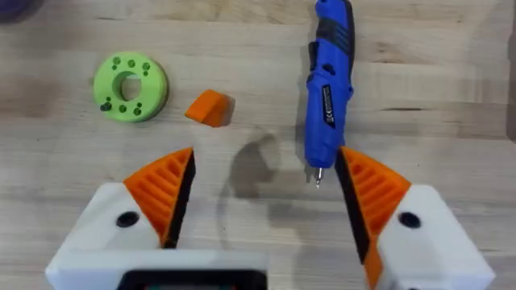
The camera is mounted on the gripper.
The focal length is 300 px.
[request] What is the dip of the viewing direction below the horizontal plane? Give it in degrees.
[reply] 87
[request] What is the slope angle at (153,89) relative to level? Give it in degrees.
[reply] 1
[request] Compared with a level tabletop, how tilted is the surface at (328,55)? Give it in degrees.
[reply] 15
